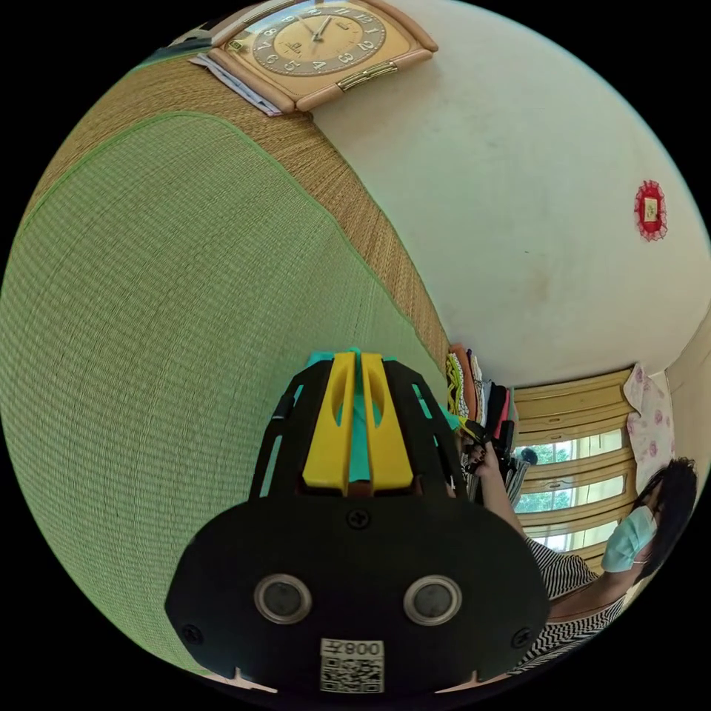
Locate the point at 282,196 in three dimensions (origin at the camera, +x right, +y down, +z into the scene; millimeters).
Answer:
(-131, -284, 280)

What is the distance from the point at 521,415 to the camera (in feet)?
5.21

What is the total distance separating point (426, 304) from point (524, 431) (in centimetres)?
164.1

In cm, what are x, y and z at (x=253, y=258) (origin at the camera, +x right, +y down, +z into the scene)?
(-14.0, -13.8, 23.9)

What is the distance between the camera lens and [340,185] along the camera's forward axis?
0.42 m

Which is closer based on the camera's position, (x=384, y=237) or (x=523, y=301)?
(x=384, y=237)

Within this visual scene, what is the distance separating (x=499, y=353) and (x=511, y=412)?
441 millimetres

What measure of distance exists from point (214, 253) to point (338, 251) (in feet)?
0.84

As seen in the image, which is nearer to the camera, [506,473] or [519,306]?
[519,306]

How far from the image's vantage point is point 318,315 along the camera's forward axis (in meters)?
0.33

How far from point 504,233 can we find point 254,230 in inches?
32.10

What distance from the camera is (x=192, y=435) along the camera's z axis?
0.536ft

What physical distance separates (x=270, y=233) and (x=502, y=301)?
105.6cm

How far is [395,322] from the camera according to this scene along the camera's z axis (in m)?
0.58

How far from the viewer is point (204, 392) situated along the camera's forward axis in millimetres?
181

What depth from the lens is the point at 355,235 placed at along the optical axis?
1.510 feet

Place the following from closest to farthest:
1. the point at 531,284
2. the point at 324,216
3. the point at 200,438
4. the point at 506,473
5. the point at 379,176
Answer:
the point at 200,438, the point at 324,216, the point at 379,176, the point at 531,284, the point at 506,473

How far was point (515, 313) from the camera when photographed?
91.5 centimetres

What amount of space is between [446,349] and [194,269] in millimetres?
1248

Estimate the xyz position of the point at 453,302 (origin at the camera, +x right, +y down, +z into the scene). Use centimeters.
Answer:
(48.4, -29.7, 97.1)

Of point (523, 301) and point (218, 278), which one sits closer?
point (218, 278)

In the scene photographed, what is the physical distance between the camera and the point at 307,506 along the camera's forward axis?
0.05m

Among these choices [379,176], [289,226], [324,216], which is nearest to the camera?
[289,226]
